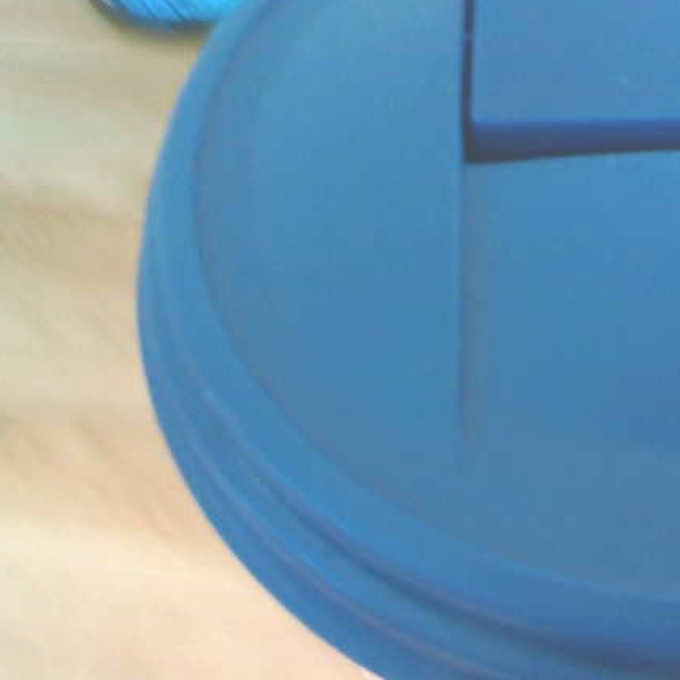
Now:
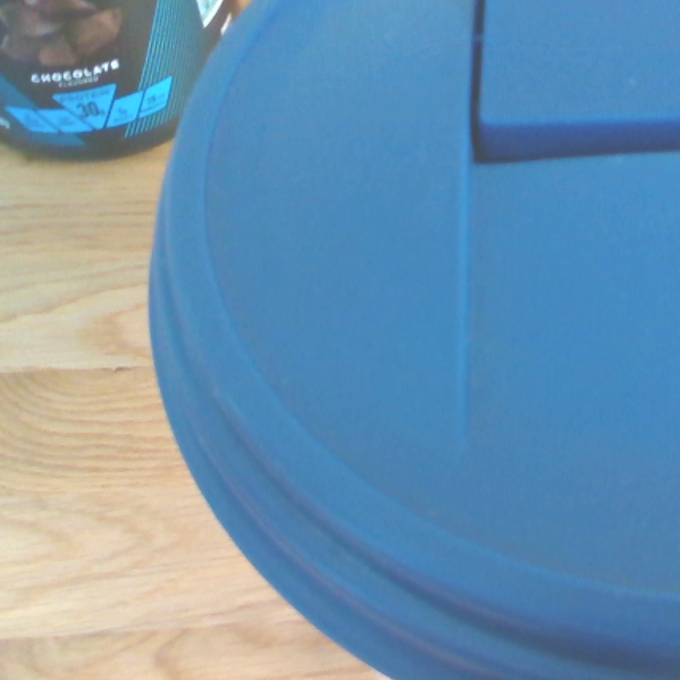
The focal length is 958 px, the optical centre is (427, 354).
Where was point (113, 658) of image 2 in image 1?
[69, 435]
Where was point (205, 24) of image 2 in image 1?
out of view
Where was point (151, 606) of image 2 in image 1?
[112, 402]
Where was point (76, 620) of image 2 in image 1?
[49, 399]
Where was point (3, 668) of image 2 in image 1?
out of view
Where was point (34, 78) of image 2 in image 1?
out of view
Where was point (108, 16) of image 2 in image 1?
out of view
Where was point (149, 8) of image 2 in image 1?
out of view
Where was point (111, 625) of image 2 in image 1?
[76, 409]
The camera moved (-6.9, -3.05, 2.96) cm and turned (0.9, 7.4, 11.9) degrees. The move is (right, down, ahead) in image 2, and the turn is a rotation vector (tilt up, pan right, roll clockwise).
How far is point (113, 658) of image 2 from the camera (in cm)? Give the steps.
In image 1: (69, 435)
Lens distortion: small
Corrected for the turn = (69, 435) rotated by (-0.9, -7.4, -11.9) degrees = (-52, 545)
Shift in x = -52 - 113 = -165 px
Pixels from centre = -52 - 427 = -479 px
Depth = (focal length · move right - pixels from centre · move ahead) / shift = (958 · (-6.9) - (-479) · 2.96) / (-165) = (-6610.2 - (-1417.84)) / (-165) = -5192.36 / (-165) = 31.5 cm
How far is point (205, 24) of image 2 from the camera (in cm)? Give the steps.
In image 1: out of view, so can't triangulate
Depth by eye ≈ 39.4 cm
